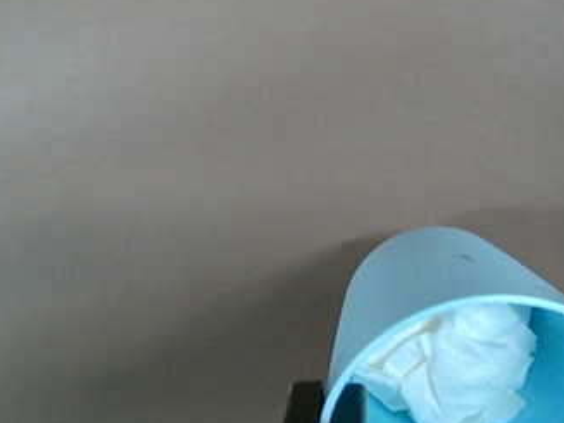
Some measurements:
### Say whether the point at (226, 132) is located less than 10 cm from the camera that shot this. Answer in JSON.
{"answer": false}

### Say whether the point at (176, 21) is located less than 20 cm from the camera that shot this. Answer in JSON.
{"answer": false}

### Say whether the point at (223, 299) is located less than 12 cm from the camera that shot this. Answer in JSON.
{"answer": false}

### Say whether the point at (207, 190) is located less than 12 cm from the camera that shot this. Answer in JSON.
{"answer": false}

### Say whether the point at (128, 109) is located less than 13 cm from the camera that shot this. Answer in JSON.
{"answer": false}

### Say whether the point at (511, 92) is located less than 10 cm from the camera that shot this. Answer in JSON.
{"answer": false}

